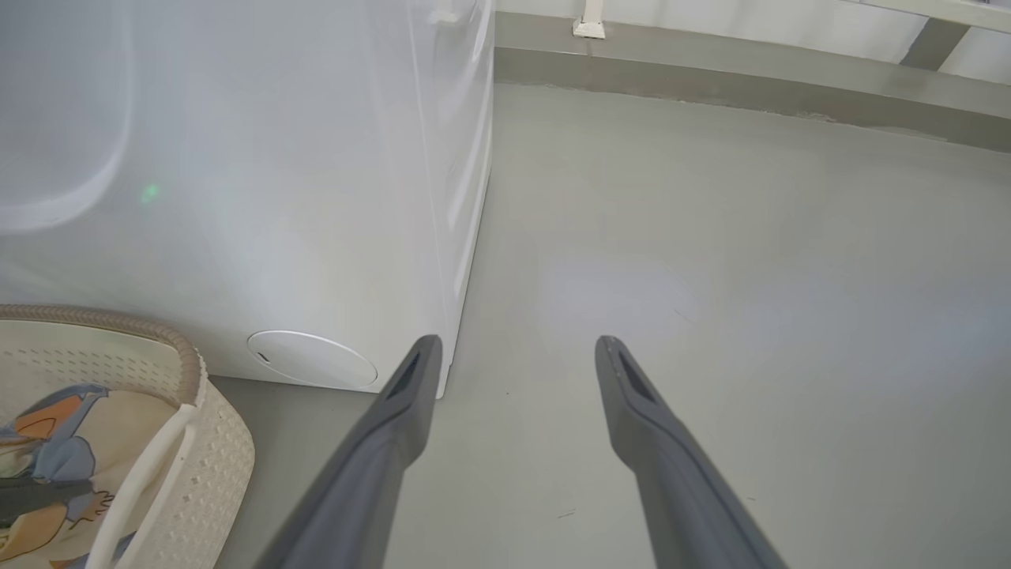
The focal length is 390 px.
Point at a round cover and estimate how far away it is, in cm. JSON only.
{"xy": [312, 359], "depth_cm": 31.2}
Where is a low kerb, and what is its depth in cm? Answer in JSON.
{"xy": [710, 78], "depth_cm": 78.0}
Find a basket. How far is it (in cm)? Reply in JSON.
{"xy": [214, 451], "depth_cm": 26.4}
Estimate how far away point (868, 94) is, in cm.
76.8
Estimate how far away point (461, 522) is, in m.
0.312
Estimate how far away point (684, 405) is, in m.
0.385
